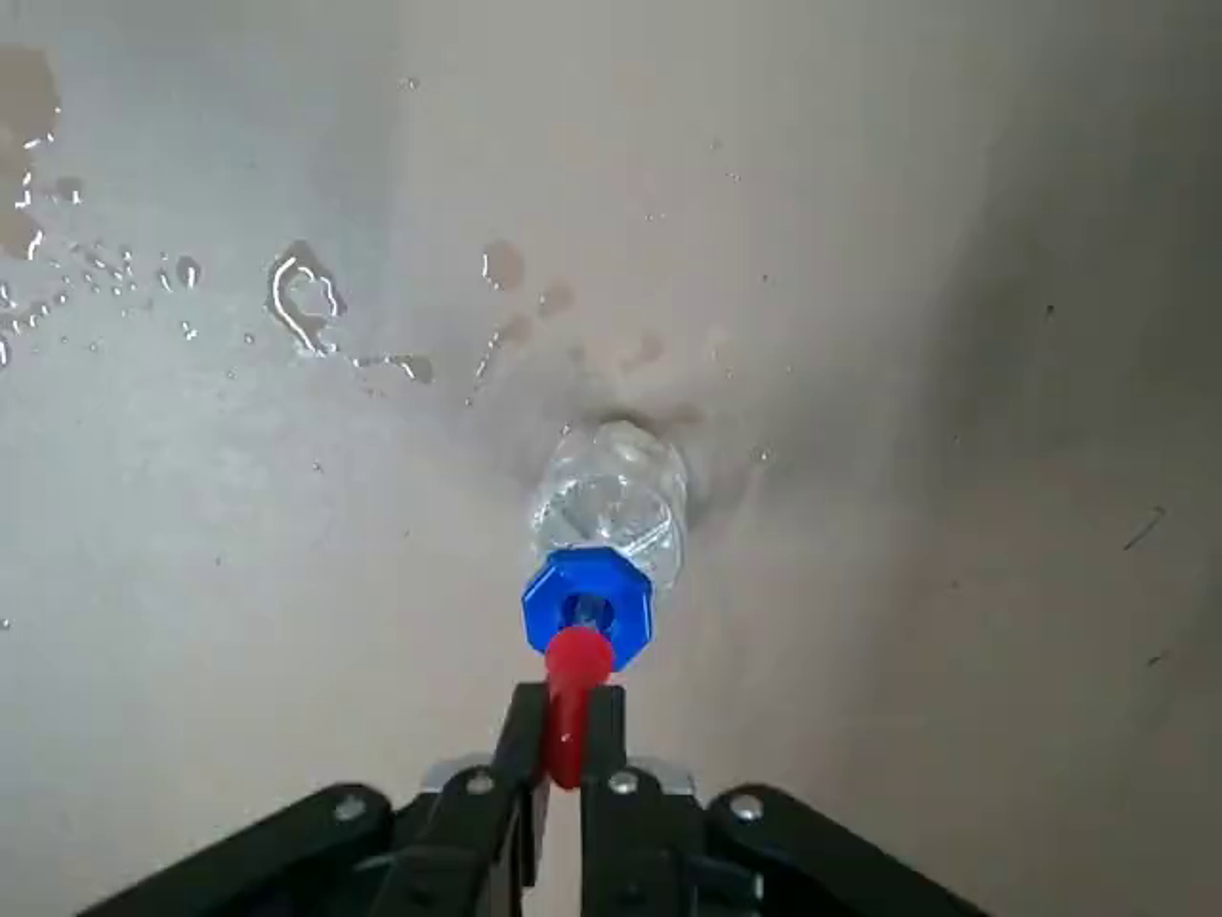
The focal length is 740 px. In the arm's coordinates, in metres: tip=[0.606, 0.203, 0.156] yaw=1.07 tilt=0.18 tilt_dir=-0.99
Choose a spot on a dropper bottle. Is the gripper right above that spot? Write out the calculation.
Dropper bottle: pixel (602, 526)
Spot straight below the gripper: (593, 633)
Error right in the image ≈ -0.002 m
Error up in the image ≈ 0.010 m
Image right, in the arm's axes = (cos(yaw), sin(yaw)) = (cos(1.07), sin(1.07)) = (0.480, 0.877)
Image up, in the arm's axes = (-sin(yaw), cos(yaw)) = (-0.877, 0.480)
Move = error right × image right + error up × image up = -0.002 × (0.480, 0.877) + 0.010 × (-0.877, 0.480) = (-0.010, 0.003) m
New position = tip + move = (0.606, 0.203) + (-0.010, 0.003) = (0.596, 0.206) m
Length of the move = √((-0.010)² + 0.003²) = 0.010 m
Lined up (within 0.02 m)? 0.010 < 0.02, so yes
